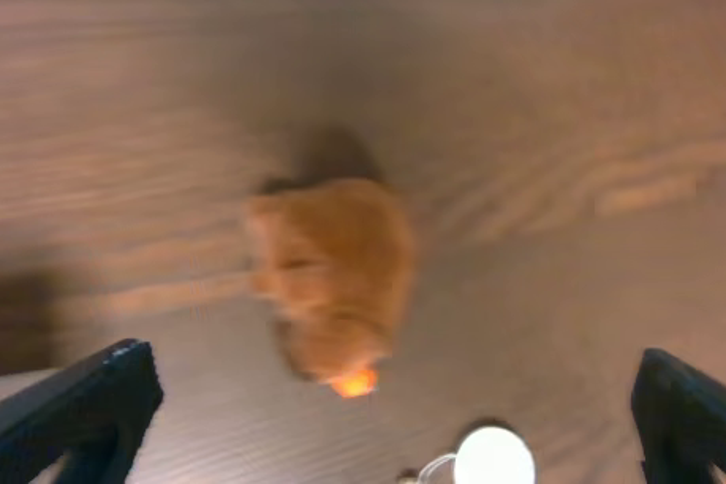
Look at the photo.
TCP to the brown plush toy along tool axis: 0.172 meters
